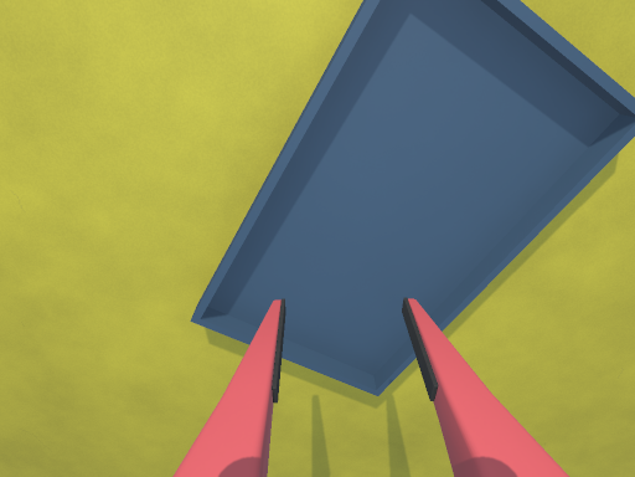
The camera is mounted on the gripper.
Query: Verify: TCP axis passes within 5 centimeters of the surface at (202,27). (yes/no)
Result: No.
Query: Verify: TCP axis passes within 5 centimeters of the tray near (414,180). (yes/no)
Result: Yes.
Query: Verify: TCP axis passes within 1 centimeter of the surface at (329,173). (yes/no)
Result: No.
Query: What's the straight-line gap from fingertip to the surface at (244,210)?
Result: Approx. 66 millimeters.
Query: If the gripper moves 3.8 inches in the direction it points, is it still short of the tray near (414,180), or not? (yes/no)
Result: No.
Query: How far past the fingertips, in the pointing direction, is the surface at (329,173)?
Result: Approx. 50 millimeters.
